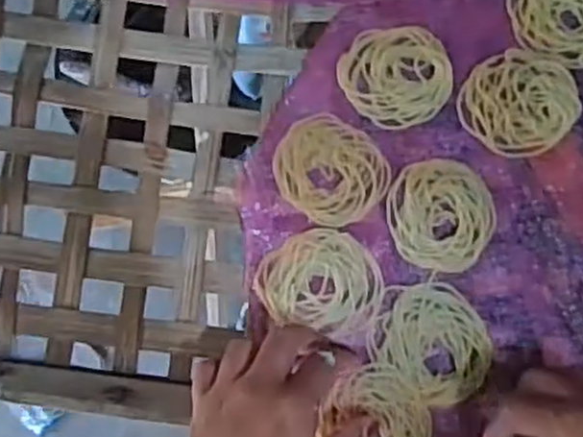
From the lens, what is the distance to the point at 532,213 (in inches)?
19.41

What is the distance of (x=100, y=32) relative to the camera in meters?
0.519

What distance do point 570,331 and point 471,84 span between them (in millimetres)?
169

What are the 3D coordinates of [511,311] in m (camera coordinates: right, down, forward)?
(0.136, 0.058, 0.478)

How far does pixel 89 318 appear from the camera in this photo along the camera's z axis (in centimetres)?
47.8

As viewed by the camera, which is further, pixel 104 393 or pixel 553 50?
pixel 553 50

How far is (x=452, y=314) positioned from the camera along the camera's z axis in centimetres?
47.5

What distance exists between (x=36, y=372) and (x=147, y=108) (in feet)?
0.603

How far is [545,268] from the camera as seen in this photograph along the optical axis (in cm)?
48.4

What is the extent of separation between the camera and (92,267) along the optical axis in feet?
1.593

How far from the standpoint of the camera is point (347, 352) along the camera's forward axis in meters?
0.470

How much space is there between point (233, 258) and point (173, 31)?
16.4cm

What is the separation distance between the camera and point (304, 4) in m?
0.526

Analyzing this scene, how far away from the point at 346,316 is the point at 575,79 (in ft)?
0.719

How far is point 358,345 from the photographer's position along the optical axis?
0.473m

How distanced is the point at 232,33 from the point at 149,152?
101 millimetres

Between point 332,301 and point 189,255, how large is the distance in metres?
0.095

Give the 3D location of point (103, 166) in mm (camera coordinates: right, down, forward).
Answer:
(-123, -34, 496)

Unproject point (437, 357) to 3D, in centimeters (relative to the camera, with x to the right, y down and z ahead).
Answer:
(8.9, 8.5, 47.0)
